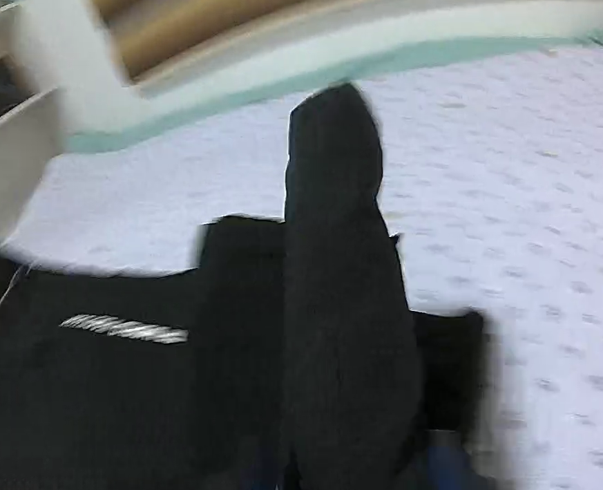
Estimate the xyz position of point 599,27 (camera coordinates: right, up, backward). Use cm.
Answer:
(58.2, 49.6, -64.7)

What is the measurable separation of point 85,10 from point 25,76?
0.433 m

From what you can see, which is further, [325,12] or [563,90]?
[325,12]

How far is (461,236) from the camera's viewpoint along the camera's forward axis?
16.73 inches

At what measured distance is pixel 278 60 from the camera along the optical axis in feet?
3.243

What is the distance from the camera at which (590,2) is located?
625 millimetres

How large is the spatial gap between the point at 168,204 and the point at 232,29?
0.499 metres

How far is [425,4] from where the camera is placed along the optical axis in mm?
784

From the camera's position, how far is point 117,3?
977mm

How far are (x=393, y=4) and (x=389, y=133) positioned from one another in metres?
0.397

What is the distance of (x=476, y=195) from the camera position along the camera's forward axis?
463 mm

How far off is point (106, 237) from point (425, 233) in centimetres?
63.2

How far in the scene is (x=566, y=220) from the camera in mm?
373

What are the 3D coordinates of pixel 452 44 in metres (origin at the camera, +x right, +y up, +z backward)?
(0.293, 0.432, -0.784)

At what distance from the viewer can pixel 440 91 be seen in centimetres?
67.6

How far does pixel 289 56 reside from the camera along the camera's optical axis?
971 mm

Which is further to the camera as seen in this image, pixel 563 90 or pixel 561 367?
pixel 563 90

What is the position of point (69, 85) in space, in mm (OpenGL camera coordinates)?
(-787, 576, -1231)

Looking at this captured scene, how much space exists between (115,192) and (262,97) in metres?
0.409

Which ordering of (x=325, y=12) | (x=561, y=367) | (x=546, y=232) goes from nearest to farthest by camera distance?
(x=561, y=367) → (x=546, y=232) → (x=325, y=12)

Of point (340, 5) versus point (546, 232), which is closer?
point (546, 232)

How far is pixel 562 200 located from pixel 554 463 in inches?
11.72

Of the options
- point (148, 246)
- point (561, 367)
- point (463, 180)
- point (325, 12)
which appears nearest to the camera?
point (561, 367)
